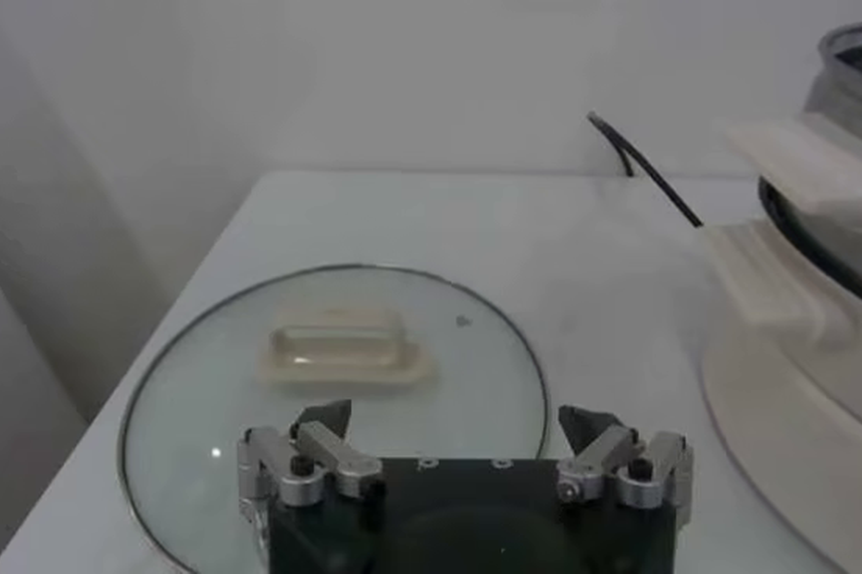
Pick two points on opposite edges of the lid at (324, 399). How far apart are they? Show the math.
Real size ≈ 27.4 cm
Opposite edges: (122, 484), (510, 322)
Size in pixels = √((510 − 122)² + (484 − 322)²) = 420 px
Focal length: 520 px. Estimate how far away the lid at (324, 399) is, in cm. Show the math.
Distance from the camera = focal length × real size ÷ size in pixels = 520 × 27.4 ÷ 420 = 33.9 cm
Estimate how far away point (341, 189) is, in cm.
58.1
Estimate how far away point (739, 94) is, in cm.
56.8
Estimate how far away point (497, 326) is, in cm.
39.5
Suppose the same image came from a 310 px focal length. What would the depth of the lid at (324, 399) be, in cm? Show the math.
Distance from the camera = focal length × real size ÷ size in pixels = 310 × 27.4 ÷ 420 = 20.2 cm
